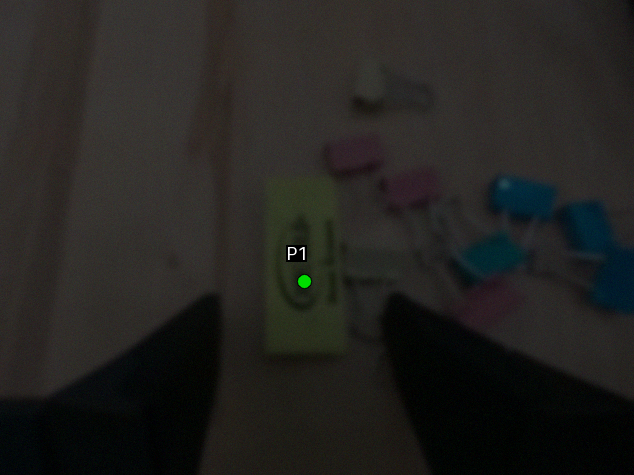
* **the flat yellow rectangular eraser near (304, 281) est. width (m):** 0.021
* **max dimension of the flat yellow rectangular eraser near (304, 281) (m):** 0.049
